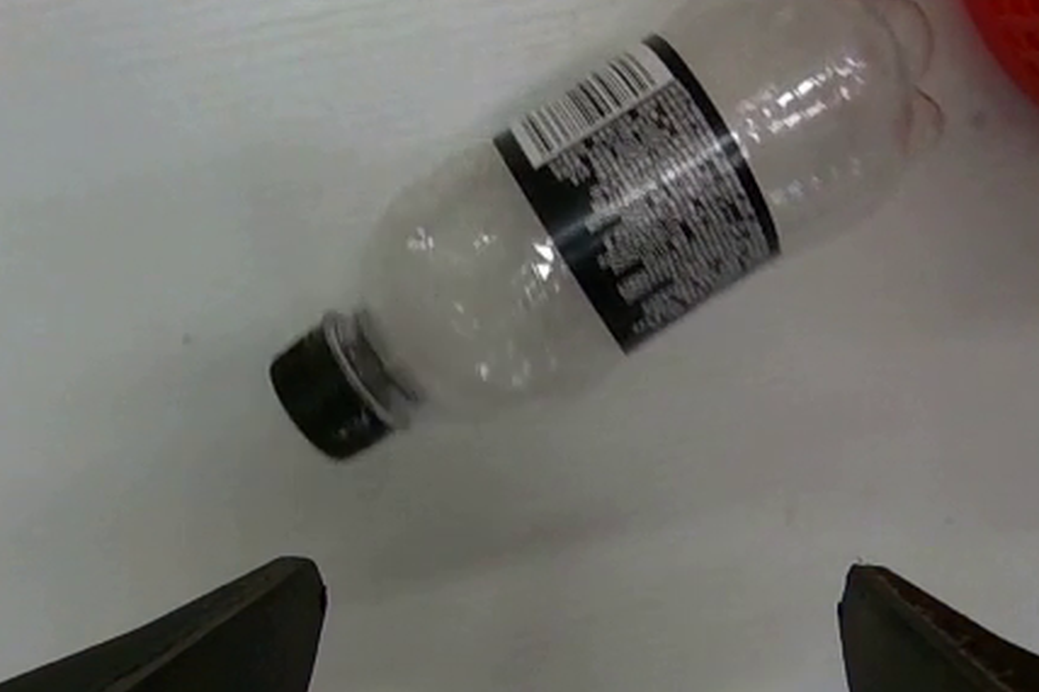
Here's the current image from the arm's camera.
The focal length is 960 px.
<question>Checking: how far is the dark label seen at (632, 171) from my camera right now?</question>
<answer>~7.3 in</answer>
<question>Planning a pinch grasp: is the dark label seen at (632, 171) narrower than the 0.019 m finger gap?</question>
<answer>no</answer>
